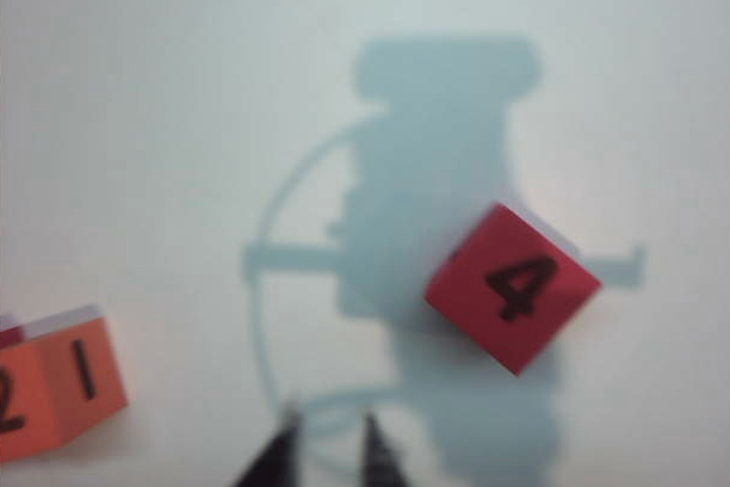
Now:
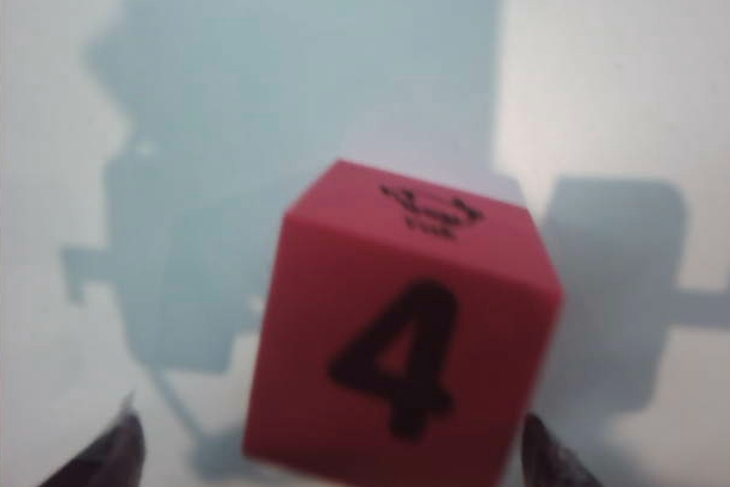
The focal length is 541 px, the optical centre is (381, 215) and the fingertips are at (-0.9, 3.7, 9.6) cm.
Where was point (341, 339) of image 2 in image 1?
[499, 265]
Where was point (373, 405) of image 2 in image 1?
[498, 300]
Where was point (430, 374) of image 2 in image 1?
[531, 295]
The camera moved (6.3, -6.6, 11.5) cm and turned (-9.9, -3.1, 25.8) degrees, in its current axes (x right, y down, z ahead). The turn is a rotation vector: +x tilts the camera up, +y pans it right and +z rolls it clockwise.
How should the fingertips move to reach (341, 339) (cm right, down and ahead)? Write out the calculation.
Same point in image 1: (499, 265)
Lens distortion: small
Corrected for the turn = (499, 265) rotated by (9.9, 3.1, -25.8) degrees = (519, 110)
Parallax in y = 110 - 339 = -229 px
Pixels from centre = 110 - 215 = -105 px
Depth = (focal length * move down - pixels from centre * move ahead) / parallax = (541 * (-6.6) - (-105) * 11.5) / (-229) = (-3570.6 - (-1207.5)) / (-229) = -2363.1 / (-229) = 10.3 cm
Right of the camera = (x - centre x) * depth / focal length = (341 - 381) * 10.3 / 541 = -0.8 cm
Down from the camera = (y - centre y) * depth / focal length = (339 - 215) * 10.3 / 541 = 2.4 cm
From the fingertips = (right, down, depth) - fingertips = (-0.8, 2.4, 10.3) - (-0.9, 3.7, 9.6) = (0.1, -1.3, 0.7) cm
Between the fingers? maybe
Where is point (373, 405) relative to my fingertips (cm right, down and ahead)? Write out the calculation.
Same point in image 1: (498, 300)
Lens distortion: small
Corrected for the turn = (498, 300) rotated by (9.9, 3.1, -25.8) degrees = (533, 143)
Parallax in y = 143 - 405 = -262 px
Pixels from centre = 143 - 215 = -72 px
Depth = (focal length * move down - pixels from centre * move ahead) / parallax = (541 * (-6.6) - (-72) * 11.5) / (-262) = (-3570.6 - (-828)) / (-262) = -2742.6 / (-262) = 10.5 cm
Right of the camera = (x - centre x) * depth / focal length = (373 - 381) * 10.5 / 541 = -0.2 cm
Down from the camera = (y - centre y) * depth / focal length = (405 - 215) * 10.5 / 541 = 3.7 cm
From the fingertips = (right, down, depth) - fingertips = (-0.2, 3.7, 10.5) - (-0.9, 3.7, 9.6) = (0.7, 0.0, 0.9) cm
Between the fingers? maybe
